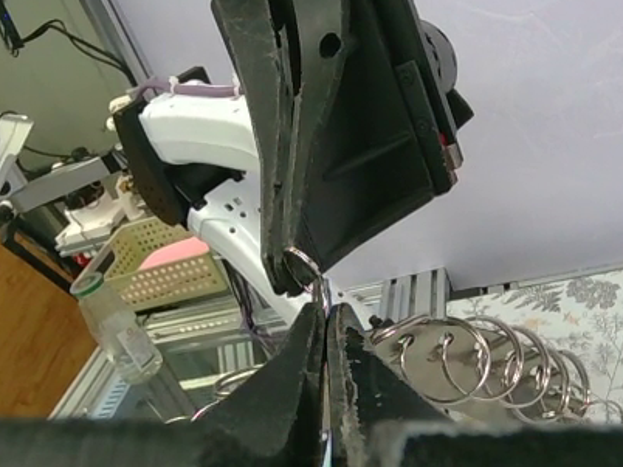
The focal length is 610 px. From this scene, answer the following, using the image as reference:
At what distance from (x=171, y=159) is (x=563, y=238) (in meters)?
0.531

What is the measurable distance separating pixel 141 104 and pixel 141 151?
0.040 metres

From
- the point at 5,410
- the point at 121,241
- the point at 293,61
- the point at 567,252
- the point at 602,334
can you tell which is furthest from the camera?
the point at 5,410

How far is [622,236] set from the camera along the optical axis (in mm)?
775

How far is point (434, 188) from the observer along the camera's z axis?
222 millimetres

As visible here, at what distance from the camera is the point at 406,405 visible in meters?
0.084

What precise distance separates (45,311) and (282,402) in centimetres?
253.6

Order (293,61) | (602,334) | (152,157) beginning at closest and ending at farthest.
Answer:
1. (293,61)
2. (152,157)
3. (602,334)

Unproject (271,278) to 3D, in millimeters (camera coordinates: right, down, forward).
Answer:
(-11, 13, 175)

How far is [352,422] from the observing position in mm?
77

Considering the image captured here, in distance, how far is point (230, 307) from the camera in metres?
0.981

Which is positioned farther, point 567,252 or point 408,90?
point 567,252

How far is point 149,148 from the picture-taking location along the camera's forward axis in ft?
1.744

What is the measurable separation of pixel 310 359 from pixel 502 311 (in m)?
0.678

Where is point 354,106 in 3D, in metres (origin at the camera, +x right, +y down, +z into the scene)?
(0.015, -0.044, 0.212)

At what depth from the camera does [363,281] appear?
895 millimetres

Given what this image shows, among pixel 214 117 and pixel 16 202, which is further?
pixel 16 202

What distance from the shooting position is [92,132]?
2523mm

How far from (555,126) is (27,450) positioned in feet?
2.511

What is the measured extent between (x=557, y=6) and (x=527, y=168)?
19.5 cm

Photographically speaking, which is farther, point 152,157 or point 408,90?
point 152,157

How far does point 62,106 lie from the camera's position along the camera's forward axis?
2503mm

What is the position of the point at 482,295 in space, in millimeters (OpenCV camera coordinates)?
(223, 81, 781)
